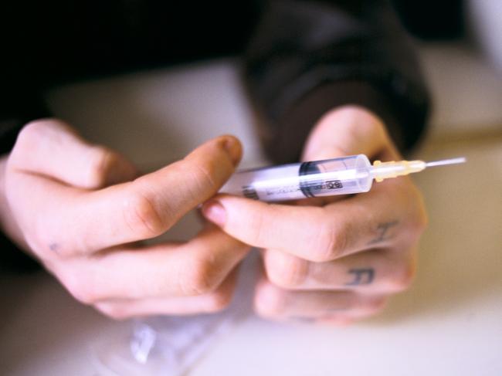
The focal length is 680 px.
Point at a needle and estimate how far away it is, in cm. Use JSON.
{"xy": [446, 162], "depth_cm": 27.8}
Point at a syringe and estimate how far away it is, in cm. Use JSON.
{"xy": [322, 177], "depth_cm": 28.6}
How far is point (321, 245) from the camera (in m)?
0.28
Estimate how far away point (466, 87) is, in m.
0.41
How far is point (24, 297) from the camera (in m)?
0.34
